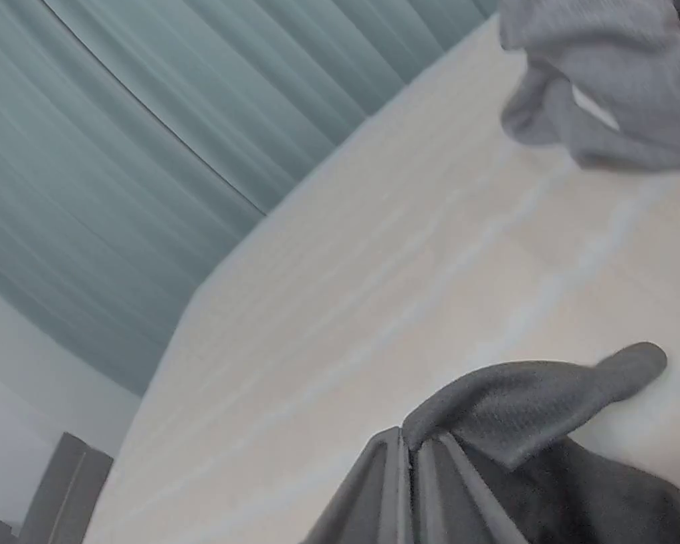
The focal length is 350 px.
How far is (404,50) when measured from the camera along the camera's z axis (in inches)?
44.18

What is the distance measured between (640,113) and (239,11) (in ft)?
4.479

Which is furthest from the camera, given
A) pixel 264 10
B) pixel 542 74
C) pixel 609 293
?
pixel 264 10

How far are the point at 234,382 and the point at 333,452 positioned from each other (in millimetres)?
242

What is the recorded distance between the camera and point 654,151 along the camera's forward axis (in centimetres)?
13.1

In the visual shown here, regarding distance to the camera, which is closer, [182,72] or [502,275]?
[502,275]

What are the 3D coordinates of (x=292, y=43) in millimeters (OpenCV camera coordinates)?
(-199, -820, 1121)

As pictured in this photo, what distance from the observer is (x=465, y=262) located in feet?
0.762

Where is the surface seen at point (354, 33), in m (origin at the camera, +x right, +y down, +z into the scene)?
(0.026, -0.859, 1.096)

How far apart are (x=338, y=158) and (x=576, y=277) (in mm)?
787

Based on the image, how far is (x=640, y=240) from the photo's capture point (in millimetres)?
132

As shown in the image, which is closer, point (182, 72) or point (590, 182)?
point (590, 182)

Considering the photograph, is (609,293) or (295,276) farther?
(295,276)

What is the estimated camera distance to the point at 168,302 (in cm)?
175.8

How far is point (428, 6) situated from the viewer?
1.031m

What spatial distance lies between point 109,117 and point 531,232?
1.629 metres

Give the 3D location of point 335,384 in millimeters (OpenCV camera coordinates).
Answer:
(-4, 86, 262)

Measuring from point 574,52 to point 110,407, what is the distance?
104.58 inches

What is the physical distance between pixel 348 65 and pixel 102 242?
140.1 centimetres

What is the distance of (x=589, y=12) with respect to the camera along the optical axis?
14.2 cm

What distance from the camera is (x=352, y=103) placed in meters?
1.236

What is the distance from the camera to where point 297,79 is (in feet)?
3.906

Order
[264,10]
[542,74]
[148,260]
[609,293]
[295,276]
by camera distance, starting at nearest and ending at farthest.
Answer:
1. [609,293]
2. [542,74]
3. [295,276]
4. [264,10]
5. [148,260]
